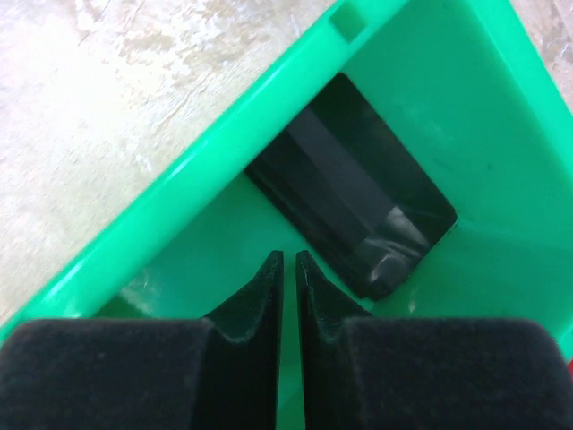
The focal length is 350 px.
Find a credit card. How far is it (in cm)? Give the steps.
Location: (354, 202)
Edge pixels: (305, 238), (404, 147)
Span in the image = √((404 − 305)² + (238 − 147)²) = 134 px
Physical span ≈ 6.0 cm
Depth = focal length × physical span ÷ span in the image = 350 × 6.0 ÷ 134 = 15.7 cm
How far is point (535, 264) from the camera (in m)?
0.128
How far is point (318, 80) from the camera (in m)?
0.072
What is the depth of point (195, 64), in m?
0.138
